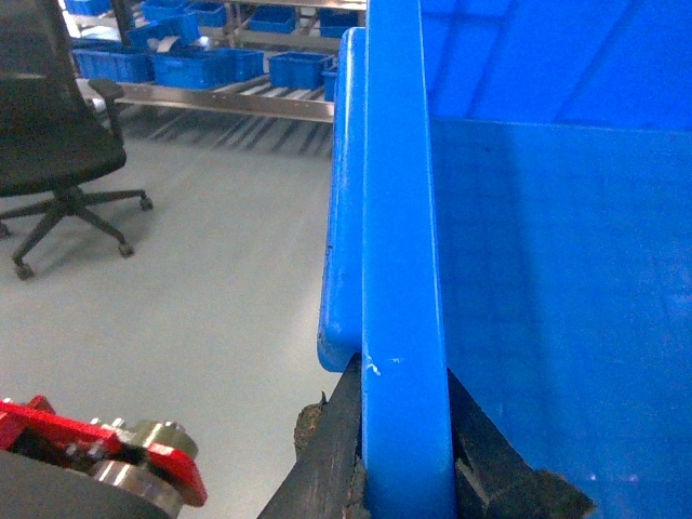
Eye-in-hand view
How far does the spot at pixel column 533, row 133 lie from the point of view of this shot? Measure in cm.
~30.8 cm
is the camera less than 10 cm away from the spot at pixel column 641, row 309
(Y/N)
N
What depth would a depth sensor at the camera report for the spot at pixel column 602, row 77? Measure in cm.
~27.3 cm
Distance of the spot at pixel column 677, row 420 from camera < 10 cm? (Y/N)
N
